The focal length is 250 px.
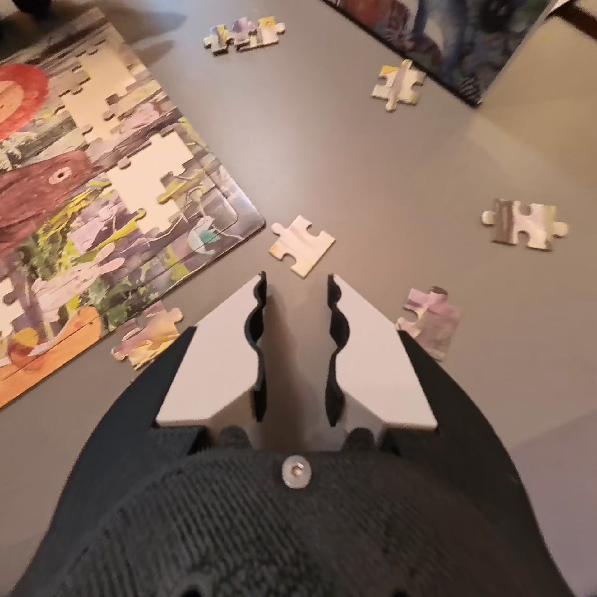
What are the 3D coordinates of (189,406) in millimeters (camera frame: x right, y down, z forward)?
(-29, 28, 66)

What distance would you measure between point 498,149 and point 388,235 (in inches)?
4.02

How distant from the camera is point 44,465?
5.73 inches

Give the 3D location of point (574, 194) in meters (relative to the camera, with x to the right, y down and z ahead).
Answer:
(0.179, -0.068, 0.163)

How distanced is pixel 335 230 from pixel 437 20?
0.537 ft

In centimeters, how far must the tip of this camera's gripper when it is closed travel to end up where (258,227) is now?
5.0

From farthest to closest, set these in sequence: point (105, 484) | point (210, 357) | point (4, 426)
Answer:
point (4, 426)
point (210, 357)
point (105, 484)

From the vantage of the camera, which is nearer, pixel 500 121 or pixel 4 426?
pixel 4 426

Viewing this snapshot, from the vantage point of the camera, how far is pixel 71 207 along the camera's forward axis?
18.9 cm

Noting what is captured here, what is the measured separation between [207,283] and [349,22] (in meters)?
0.255

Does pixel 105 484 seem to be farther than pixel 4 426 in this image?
No

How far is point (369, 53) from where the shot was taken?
0.674 ft

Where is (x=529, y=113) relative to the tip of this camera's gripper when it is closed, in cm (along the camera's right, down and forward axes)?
(16.6, -11.9, 2.7)

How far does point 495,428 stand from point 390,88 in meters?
0.242

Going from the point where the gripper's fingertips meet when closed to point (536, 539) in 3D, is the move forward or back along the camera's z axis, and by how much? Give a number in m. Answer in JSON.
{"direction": "back", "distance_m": 0.108}

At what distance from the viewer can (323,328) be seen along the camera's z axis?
0.154m

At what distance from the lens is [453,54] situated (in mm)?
176

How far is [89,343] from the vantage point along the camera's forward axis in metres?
0.162

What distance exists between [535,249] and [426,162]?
0.294ft

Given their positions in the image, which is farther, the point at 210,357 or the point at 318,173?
the point at 318,173

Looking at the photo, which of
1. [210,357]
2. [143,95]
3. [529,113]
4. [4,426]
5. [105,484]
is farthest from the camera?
[143,95]

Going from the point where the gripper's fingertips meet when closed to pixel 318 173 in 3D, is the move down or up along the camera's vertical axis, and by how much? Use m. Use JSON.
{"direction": "up", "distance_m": 0.077}

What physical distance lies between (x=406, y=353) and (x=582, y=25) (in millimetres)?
317

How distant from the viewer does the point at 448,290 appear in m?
0.154

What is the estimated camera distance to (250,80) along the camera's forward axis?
20.8cm

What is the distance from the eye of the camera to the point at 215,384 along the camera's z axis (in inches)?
2.83

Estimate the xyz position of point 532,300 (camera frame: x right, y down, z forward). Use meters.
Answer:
(0.139, 0.001, 0.149)
